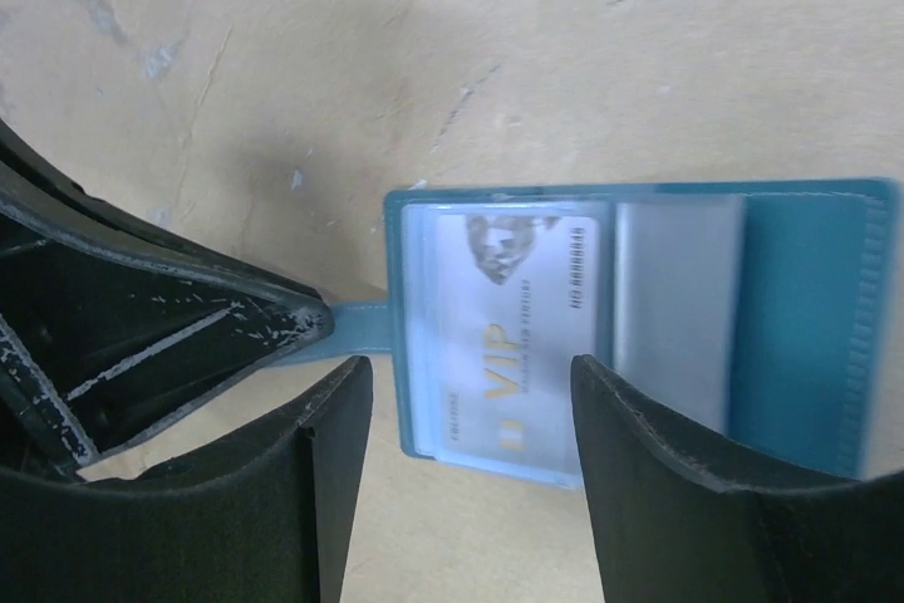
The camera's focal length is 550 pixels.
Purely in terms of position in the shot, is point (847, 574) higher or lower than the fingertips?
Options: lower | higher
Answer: lower
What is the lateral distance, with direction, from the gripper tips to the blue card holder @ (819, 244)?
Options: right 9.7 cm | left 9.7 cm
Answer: right 9.7 cm
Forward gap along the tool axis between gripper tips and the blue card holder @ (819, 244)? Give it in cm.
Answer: 2.6 cm
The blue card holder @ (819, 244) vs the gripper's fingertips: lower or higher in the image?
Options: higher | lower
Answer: higher
